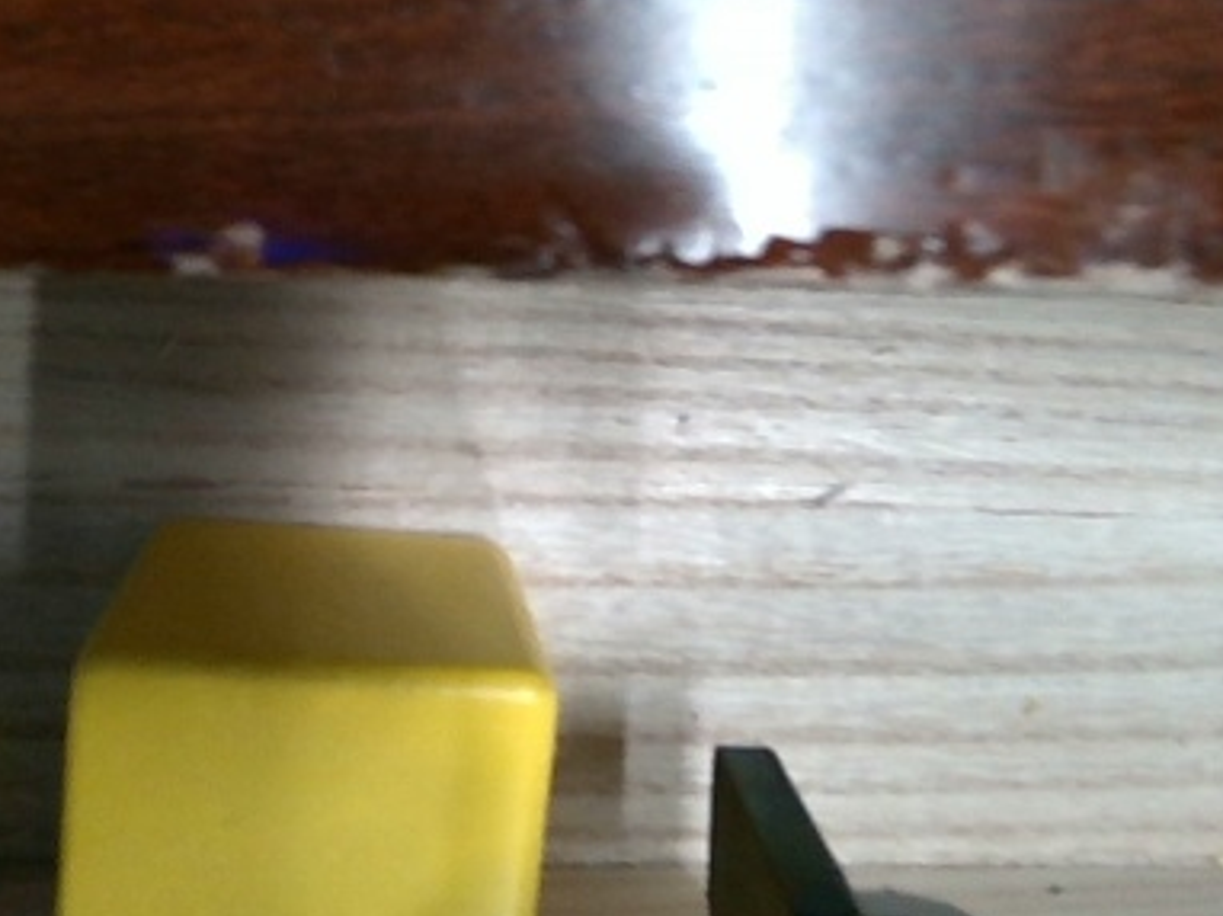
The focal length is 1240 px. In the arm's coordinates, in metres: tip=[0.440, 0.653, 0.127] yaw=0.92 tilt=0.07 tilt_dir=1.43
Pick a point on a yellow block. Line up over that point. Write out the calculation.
Yellow block: at (302, 821)
Going straight down, the gripper lands at: (361, 776)
Offset right in the picture ≈ -0.005 m
Offset up in the picture ≈ 0.012 m (measured parallel to the ground, though from here the point appears below the landing spot)
Picture right, in the arm's axes = (cos(yaw), sin(yaw)) = (cos(0.92), sin(0.92)) = (0.606, 0.796)
Picture up, in the arm's axes = (-sin(yaw), cos(yaw)) = (-0.796, 0.606)
Move = offset right × picture right + offset up × picture up = -0.005 × (0.606, 0.796) + 0.012 × (-0.796, 0.606) = (-0.013, 0.003) m
Target = tip + move = (0.440, 0.653) + (-0.013, 0.003) = (0.427, 0.656) m
Length of the move = √((-0.013)² + 0.003²) = 0.013 m
Lined up already (within 0.02 m)? 0.013 < 0.02, so yes
